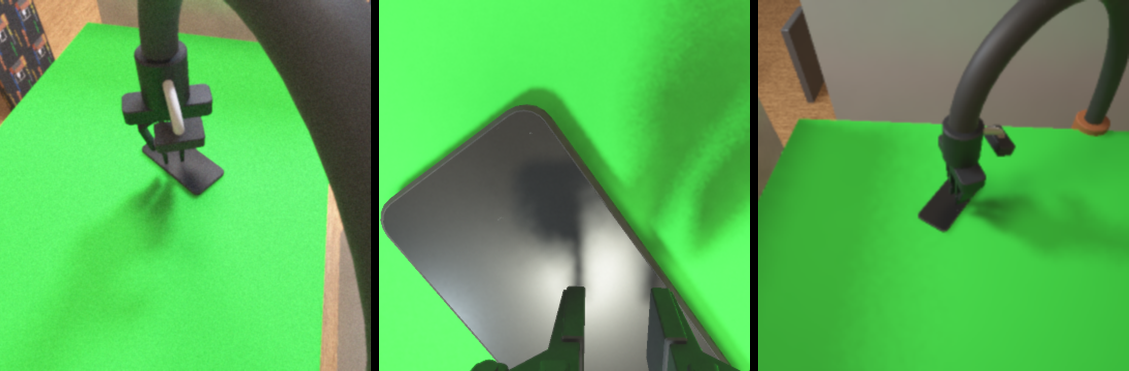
Okay, pixel x=388, y=23 versus pixel x=447, y=340: which one's closer to the camera?
pixel x=388, y=23
Tell me if the phone located at x=530, y=245 is nearer to the camera than 8.6 cm. True or false?
false
Estimate the real-world distance between the phone located at x=530, y=245 and pixel x=429, y=72. Answer in centimetres. A rough figure will do.
around 7 cm
How far away does pixel x=622, y=351 sit from the point where this was shot, in centimetres? A rough figure will do.
around 16 cm
